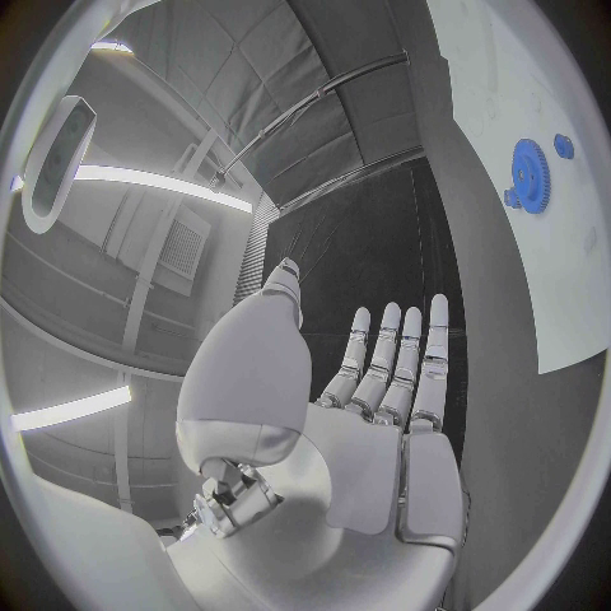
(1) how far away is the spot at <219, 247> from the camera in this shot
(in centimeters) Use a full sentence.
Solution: The spot at <219, 247> lies at roughly 198 centimetres from the camera.
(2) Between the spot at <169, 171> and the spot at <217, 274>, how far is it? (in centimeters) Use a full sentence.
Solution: From the spot at <217, 274> to the spot at <169, 171> it is 119 centimetres.
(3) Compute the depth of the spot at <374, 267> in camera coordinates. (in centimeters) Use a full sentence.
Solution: From the viewpoint of this photo, the spot at <374, 267> is 79 centimetres away.
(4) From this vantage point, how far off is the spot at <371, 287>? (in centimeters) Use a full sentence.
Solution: The spot at <371, 287> is at a depth of 78 centimetres.
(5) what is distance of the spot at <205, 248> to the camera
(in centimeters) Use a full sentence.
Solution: Seen from the camera, the spot at <205, 248> lies at a depth of 187 centimetres.
